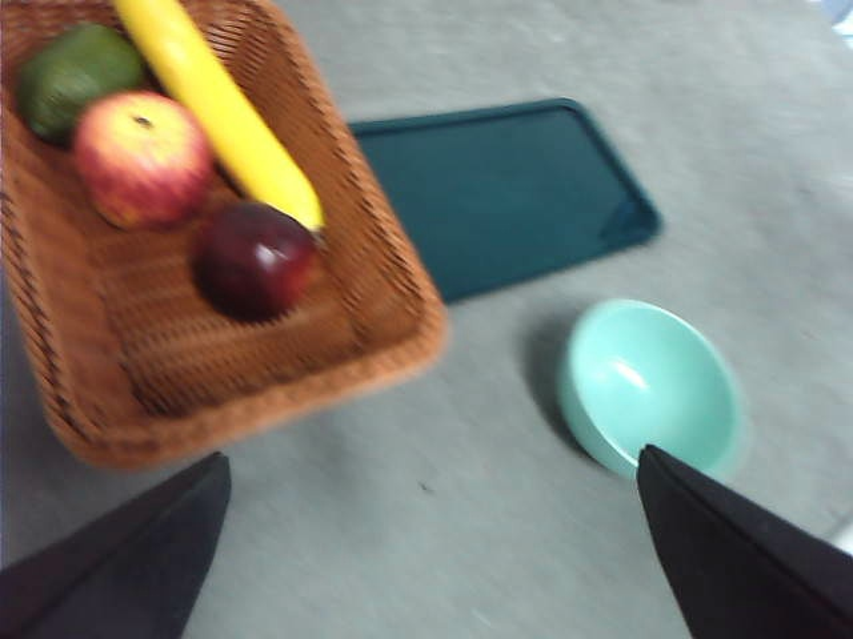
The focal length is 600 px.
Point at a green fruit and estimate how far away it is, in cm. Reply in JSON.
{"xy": [73, 75], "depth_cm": 33.5}
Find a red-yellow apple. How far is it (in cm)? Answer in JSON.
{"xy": [141, 159], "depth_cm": 31.0}
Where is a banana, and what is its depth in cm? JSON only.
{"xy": [220, 109], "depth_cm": 36.3}
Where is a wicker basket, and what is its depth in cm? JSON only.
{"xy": [396, 349], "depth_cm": 32.6}
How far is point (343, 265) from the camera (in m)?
0.38
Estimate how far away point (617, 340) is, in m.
0.43
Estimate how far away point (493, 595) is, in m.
0.34
